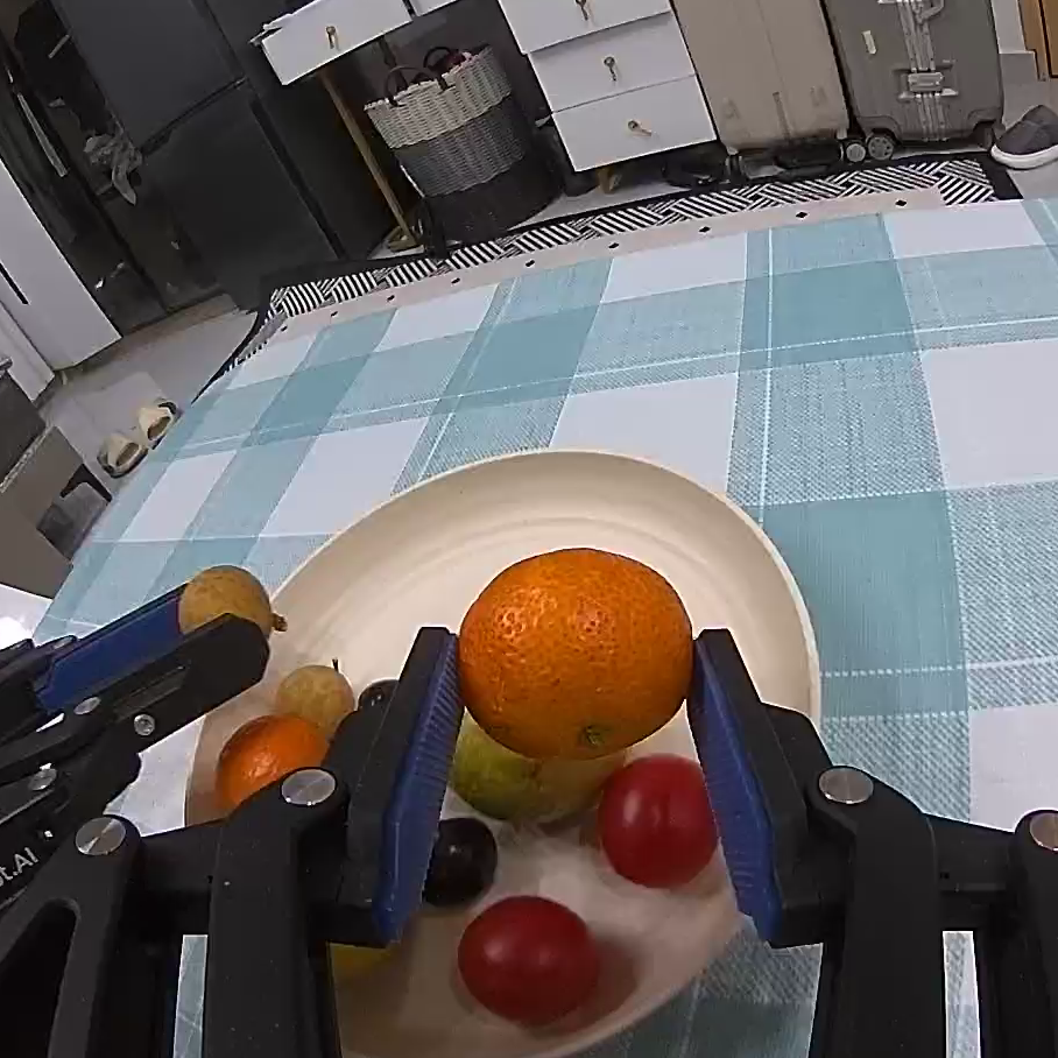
Of the plate @ (420, 557) and the brown fruit @ (225, 589), which is a longer way from the camera?
I'd go with the plate.

Along the viewing direction, how far away is the orange @ (575, 641)?
Its depth is about 0.106 meters.

Please check if the orange @ (575, 641)'s width goes beyond 0.072 meters.
No

